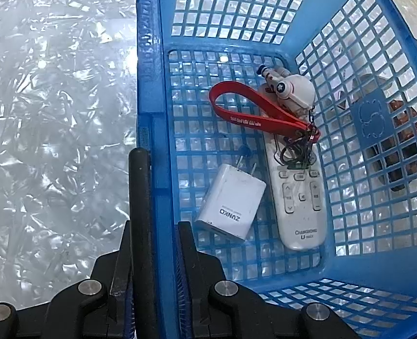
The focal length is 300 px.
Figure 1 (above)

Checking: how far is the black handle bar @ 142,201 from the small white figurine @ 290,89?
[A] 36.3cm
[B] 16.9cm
B

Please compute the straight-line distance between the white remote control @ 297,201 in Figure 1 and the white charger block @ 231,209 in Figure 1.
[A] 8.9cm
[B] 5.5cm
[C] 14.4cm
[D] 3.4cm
B

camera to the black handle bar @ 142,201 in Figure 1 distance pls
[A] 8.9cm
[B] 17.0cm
A

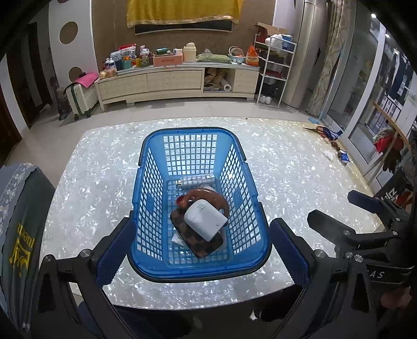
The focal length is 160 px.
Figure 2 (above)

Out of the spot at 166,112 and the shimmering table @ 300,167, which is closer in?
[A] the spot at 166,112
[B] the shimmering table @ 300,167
B

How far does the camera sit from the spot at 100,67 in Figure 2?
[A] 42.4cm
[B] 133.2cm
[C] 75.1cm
B

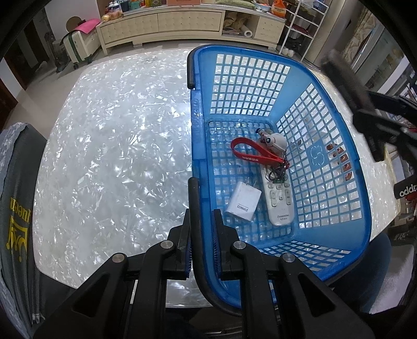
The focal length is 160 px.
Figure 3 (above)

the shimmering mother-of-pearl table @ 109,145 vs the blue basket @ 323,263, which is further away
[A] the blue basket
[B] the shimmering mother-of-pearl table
B

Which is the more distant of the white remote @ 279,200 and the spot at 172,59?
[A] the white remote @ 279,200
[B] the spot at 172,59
B

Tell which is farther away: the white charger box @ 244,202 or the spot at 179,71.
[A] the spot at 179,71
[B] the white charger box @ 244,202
A

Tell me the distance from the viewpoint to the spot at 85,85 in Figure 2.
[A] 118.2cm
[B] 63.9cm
A

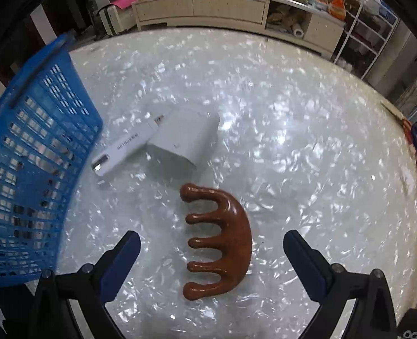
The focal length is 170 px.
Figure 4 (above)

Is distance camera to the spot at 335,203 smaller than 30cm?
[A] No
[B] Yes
B

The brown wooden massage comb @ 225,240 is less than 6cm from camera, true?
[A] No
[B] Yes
A

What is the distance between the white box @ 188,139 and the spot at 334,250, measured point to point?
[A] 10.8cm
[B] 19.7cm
B

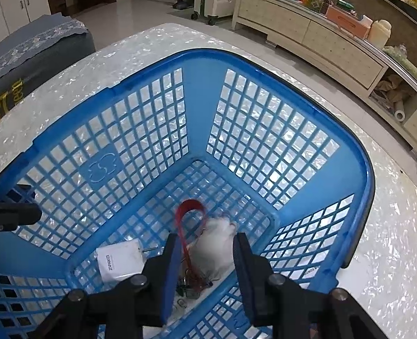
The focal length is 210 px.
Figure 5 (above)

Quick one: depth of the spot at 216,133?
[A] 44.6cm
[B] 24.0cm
B

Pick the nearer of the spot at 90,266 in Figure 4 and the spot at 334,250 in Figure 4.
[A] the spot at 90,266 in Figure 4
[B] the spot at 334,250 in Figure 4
A

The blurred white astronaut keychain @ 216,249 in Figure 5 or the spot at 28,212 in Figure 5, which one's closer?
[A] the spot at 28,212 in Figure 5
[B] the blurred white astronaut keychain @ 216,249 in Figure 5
A

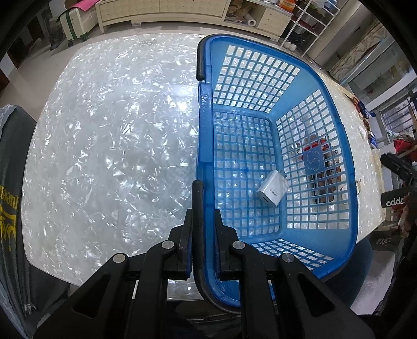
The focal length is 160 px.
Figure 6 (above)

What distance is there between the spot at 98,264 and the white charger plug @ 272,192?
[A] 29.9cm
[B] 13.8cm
A

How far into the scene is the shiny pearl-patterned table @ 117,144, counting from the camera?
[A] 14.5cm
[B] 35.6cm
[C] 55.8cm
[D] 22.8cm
D

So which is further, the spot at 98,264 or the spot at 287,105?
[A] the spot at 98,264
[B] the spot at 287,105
B

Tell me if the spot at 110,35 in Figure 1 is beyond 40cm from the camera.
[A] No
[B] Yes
A

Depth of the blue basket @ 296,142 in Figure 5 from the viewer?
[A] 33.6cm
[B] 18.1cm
B

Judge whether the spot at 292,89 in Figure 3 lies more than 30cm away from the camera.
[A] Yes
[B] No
B

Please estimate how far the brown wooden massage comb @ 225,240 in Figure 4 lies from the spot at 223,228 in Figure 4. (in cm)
1.0cm

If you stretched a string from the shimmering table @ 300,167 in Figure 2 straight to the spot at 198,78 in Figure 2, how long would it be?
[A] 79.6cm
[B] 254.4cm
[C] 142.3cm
C

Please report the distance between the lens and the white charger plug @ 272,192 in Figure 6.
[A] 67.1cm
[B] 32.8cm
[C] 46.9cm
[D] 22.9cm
D

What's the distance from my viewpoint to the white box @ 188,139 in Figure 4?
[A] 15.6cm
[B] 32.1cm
A

